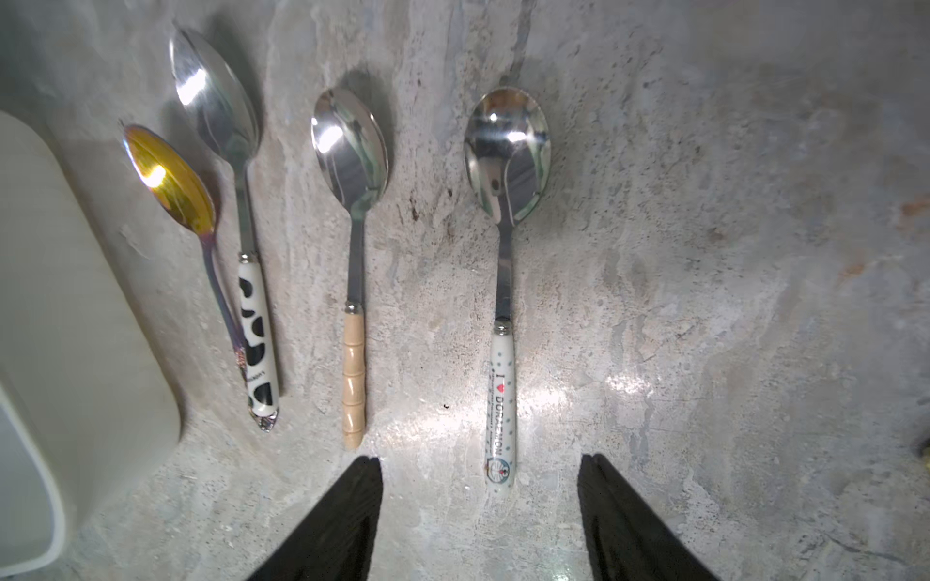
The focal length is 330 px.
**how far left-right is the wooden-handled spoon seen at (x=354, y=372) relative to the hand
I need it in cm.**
left: 6.0

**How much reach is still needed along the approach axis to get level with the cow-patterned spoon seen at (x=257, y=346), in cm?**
8.0

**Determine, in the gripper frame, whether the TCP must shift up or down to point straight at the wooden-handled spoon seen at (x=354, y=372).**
down

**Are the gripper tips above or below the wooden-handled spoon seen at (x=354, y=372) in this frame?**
below

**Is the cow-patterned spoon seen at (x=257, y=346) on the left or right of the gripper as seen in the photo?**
left

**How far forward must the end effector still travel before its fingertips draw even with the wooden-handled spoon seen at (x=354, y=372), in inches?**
2.7

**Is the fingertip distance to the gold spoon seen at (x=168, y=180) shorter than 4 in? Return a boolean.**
false

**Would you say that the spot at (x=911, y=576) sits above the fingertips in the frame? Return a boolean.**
false

